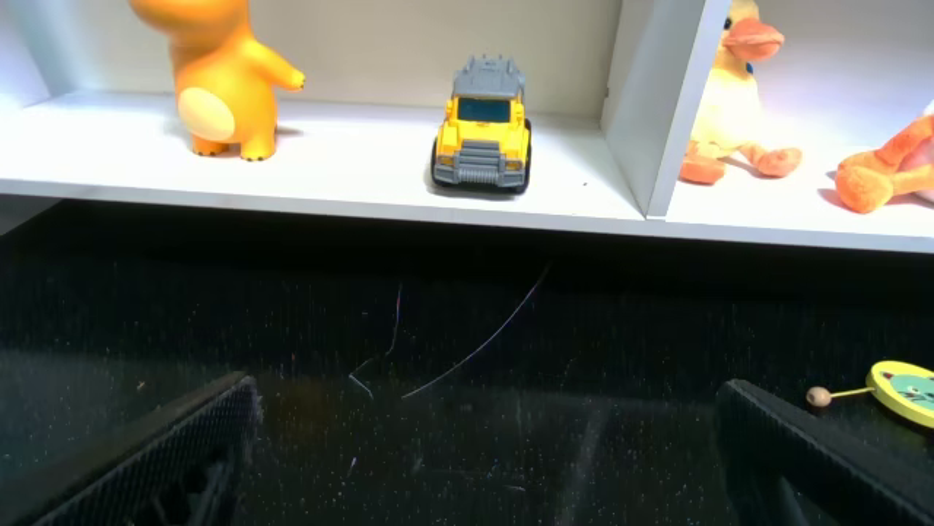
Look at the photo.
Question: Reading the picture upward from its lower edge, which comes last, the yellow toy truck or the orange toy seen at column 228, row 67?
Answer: the orange toy

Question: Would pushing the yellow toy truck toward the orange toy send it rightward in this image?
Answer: no

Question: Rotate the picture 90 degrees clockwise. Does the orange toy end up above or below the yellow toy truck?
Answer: above

